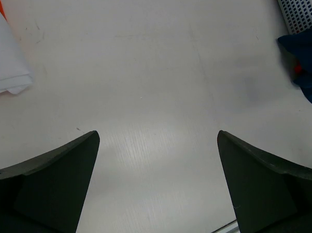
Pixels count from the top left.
(1) How far must I translate sideways so my jaws align with the white shirt located at <8, 62>, in millimeters? Return JSON. Use signs: + is right.
Solution: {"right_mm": -222}
(2) How far must you still advance to be level with the white shirt located at <8, 62>, in millimeters? Return JSON.
Solution: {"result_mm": 163}
